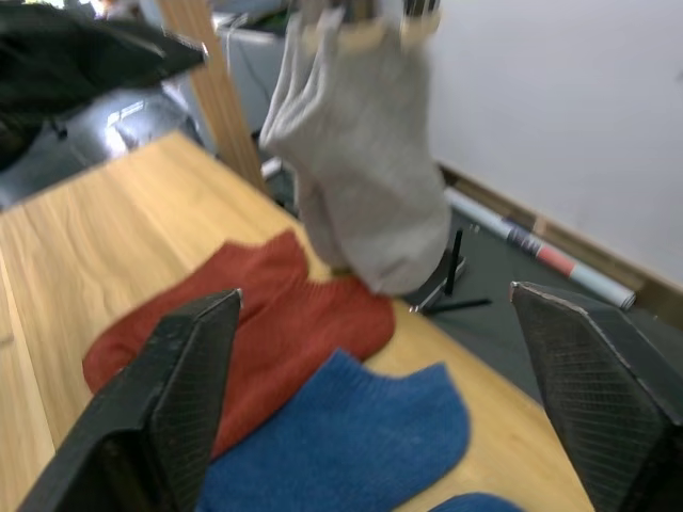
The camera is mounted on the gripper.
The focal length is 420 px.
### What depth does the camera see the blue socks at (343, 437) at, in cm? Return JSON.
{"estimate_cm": 23.1}

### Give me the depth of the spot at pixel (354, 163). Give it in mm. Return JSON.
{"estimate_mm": 240}

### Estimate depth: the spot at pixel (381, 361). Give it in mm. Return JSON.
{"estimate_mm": 266}

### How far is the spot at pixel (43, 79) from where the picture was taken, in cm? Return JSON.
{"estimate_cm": 12.5}

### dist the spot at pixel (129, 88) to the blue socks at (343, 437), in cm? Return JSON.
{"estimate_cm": 19.7}

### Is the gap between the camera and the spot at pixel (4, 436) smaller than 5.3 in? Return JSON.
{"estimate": false}

